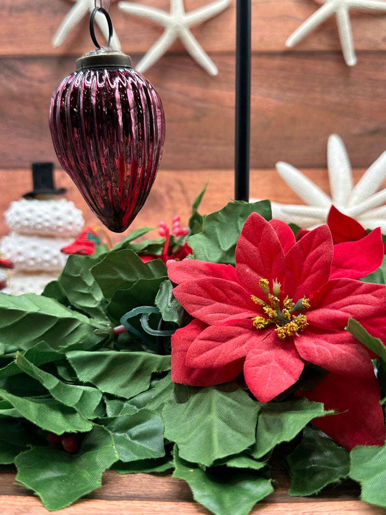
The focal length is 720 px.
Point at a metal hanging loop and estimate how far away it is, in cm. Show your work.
Pixel: (108, 23)
Endpoints: (99, 7), (100, 47)
Span in the image = √((100 - 99)² + (47 - 7)²) = 40 px
True span ≈ 2.0 cm
Depth = focal length · true span / span in the image = 720 · 2.0 / 40 = 36.0 cm
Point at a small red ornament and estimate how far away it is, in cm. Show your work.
Pixel: (108, 132)
Endpoints: (94, 9), (120, 231)
Span in the image = √((120 - 94)² + (231 - 9)²) = 224 px
True span ≈ 11.3 cm
Depth = focal length · true span / span in the image = 720 · 11.3 / 224 = 36.3 cm
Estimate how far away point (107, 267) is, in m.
0.401
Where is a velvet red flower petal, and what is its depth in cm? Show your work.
Pixel: (215, 299)
Endpoints: (172, 292), (255, 307)
Span in the image = √((255 - 172)² + (307 - 292)²) = 84 px
True span ≈ 4.2 cm
Depth = focal length · true span / span in the image = 720 · 4.2 / 84 = 36.0 cm
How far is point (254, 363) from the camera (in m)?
0.337
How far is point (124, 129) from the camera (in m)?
0.357
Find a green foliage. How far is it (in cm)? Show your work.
Pixel: (212, 423)
Endpoints: (164, 436), (258, 410)
Span in the image = √((258 - 164)² + (436 - 410)²) = 98 px
True span ≈ 4.6 cm
Depth = focal length · true span / span in the image = 720 · 4.6 / 98 = 33.8 cm
